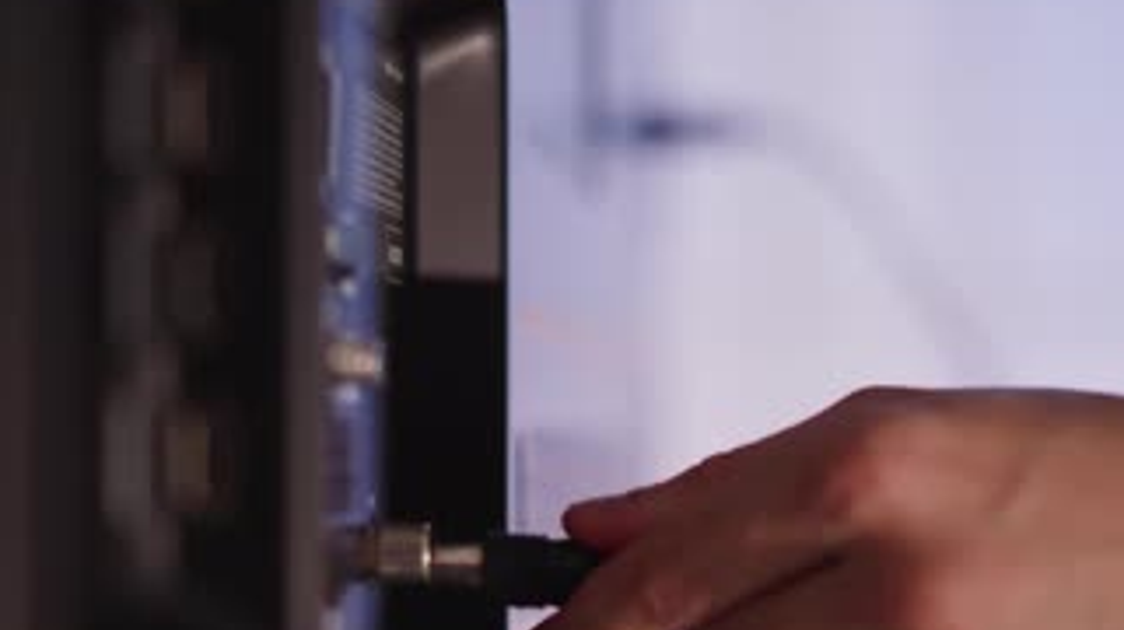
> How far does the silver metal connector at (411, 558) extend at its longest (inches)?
Around 0.9 inches, longest side.
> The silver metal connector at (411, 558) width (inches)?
Approximately 0.4 inches.
